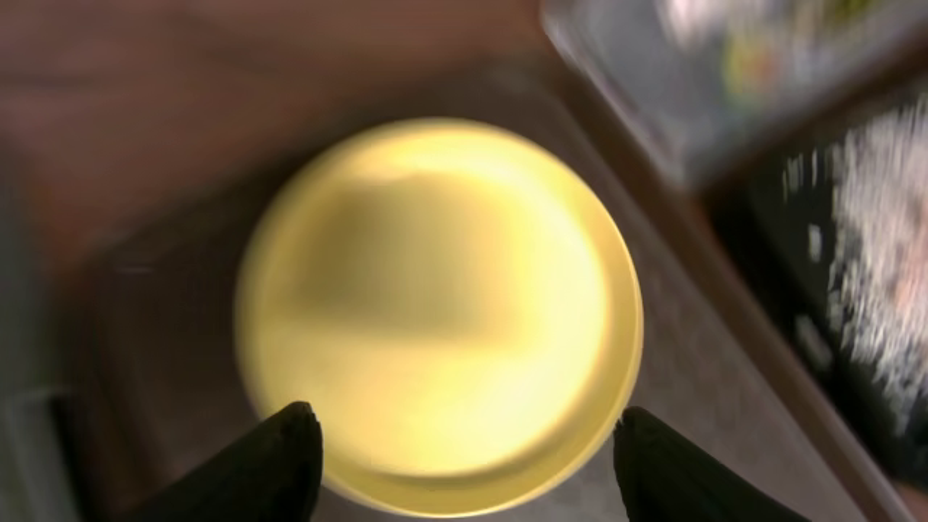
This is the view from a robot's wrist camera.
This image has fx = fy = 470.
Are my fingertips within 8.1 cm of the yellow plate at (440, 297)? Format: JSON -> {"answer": false}
